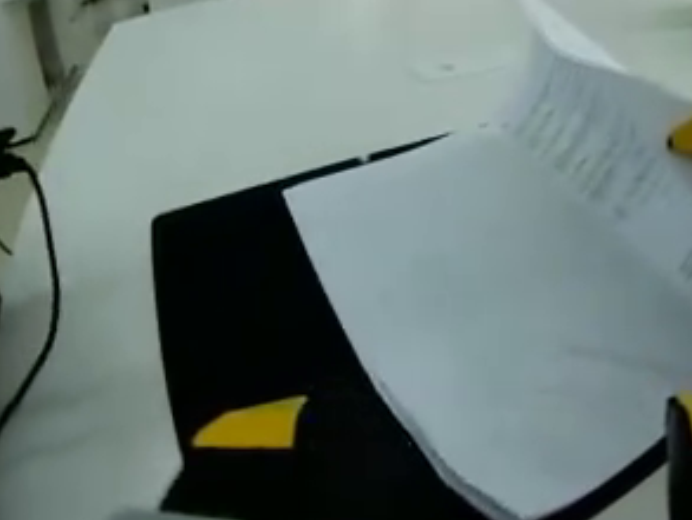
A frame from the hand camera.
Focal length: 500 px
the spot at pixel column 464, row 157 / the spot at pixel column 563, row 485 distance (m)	0.272
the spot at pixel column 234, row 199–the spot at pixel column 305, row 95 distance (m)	0.187
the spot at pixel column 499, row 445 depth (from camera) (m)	0.218
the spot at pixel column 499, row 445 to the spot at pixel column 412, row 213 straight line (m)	0.180
